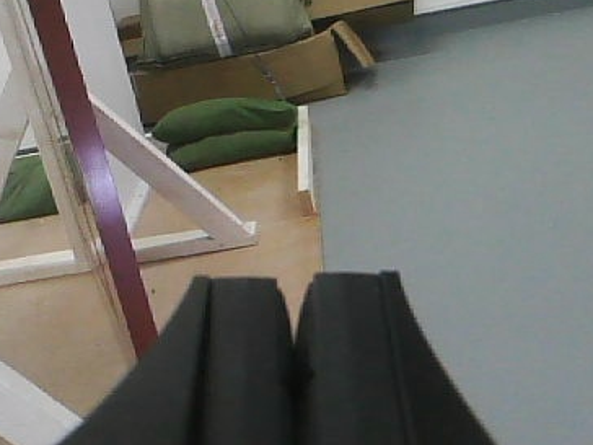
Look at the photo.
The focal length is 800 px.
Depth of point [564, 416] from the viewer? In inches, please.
54.9 inches

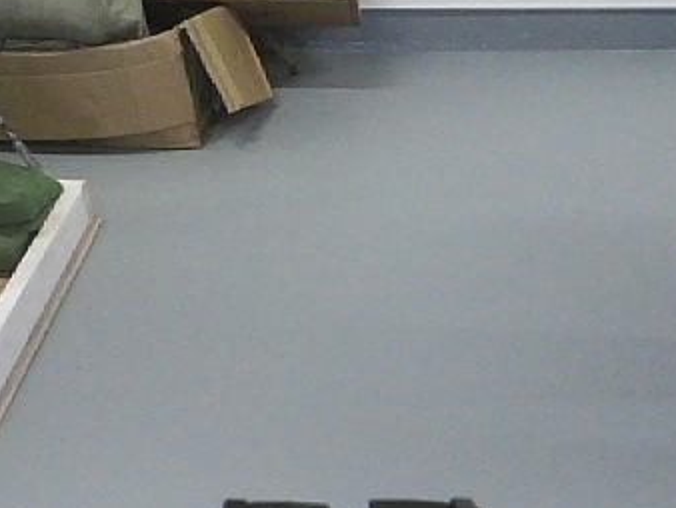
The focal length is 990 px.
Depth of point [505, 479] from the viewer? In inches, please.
52.8 inches

